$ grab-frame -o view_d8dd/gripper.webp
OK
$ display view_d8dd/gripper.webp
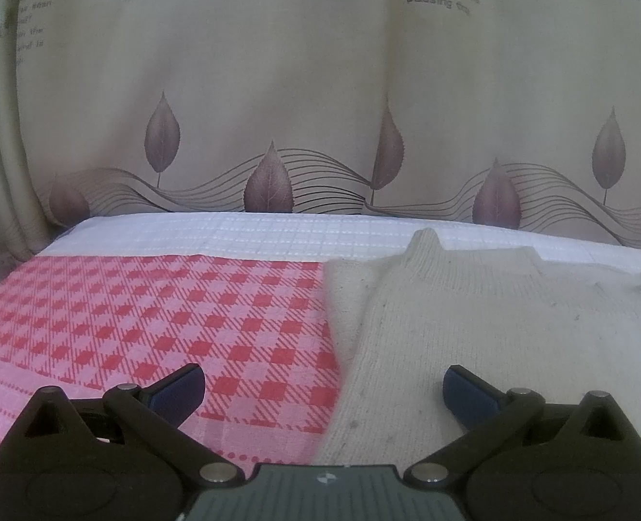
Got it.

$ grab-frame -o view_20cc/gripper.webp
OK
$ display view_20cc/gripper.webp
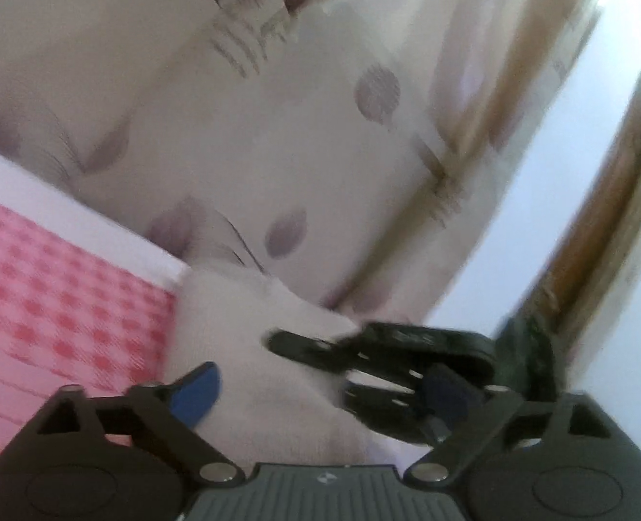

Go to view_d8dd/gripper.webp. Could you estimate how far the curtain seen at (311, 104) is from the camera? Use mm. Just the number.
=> 350
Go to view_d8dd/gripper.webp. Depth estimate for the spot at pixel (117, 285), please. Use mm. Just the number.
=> 279
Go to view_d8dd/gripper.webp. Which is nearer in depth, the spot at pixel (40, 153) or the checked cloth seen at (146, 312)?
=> checked cloth seen at (146, 312)
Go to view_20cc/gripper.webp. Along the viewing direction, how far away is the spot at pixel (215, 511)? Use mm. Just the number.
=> 47
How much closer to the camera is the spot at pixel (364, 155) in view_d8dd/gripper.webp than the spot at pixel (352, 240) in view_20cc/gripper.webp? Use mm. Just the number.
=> 213
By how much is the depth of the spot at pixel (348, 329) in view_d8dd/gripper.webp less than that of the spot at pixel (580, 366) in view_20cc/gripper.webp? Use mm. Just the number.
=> 936
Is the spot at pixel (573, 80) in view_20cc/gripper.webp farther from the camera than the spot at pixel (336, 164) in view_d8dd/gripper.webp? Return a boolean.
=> true
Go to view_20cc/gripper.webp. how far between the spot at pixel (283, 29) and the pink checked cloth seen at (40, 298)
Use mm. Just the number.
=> 363
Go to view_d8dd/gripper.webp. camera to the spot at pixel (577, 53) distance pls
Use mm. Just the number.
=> 263
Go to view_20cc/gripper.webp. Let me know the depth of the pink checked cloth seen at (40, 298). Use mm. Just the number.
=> 180
